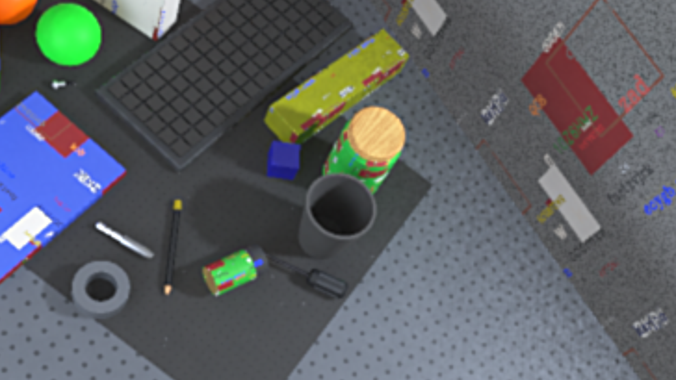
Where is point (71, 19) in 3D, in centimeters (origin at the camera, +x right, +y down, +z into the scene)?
(-28.3, -18.2, 111.4)

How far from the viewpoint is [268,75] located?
3.962 feet

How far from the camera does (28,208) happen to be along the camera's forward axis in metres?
1.072

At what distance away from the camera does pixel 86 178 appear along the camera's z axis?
3.613 ft

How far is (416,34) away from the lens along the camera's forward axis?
162.5 centimetres

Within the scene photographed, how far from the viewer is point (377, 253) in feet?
3.816

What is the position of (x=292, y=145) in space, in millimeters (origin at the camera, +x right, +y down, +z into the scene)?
(-50, -50, 1159)

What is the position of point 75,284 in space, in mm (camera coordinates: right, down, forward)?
(-261, 95, 1043)

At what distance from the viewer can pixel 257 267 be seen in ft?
3.570

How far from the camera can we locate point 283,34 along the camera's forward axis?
4.064ft

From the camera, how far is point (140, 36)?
3.951 ft

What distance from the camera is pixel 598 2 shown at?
1.263 meters
